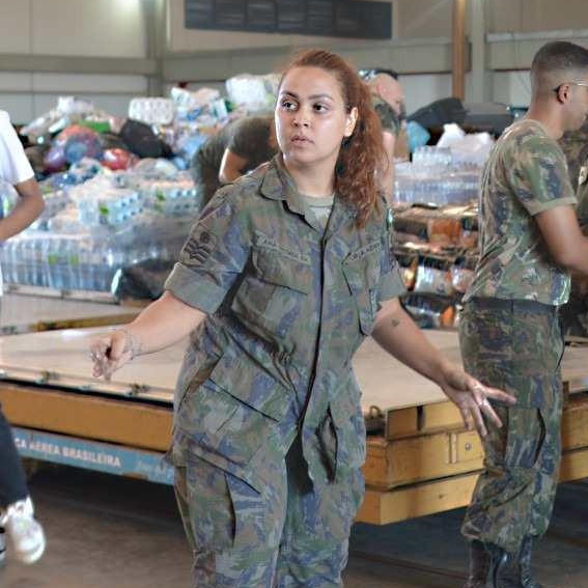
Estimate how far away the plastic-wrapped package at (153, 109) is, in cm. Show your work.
Edge pixels: (127, 111), (174, 111)
Actual size ≈ 39.4 cm
Size in pixels = 174 − 127 = 47 px
Focal length ≈ 1490 px
Distance from the camera = focal length × actual size ÷ size in pixels = 1490 × 39.4 ÷ 47 = 1249.1 cm
